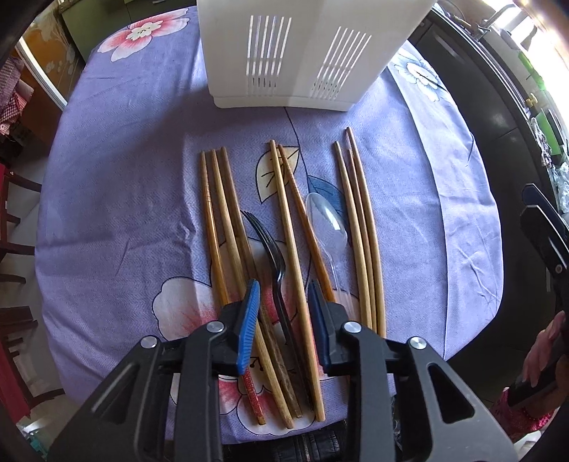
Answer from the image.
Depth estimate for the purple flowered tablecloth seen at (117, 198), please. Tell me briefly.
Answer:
14.1 centimeters from the camera.
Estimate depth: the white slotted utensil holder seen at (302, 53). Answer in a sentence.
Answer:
The white slotted utensil holder seen at (302, 53) sits about 11.1 centimeters away.
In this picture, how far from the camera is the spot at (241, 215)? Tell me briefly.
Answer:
15.6 centimeters or so.
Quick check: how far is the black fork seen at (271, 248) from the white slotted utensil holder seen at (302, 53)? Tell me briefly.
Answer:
Best guess: 14.2 centimeters.
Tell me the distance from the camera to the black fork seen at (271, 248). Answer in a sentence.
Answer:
The depth is 15.6 centimeters.
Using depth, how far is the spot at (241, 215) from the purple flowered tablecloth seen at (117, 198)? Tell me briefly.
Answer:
Straight line: 10.7 centimeters.
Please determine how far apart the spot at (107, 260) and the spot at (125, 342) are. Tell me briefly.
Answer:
Close to 6.7 centimeters.
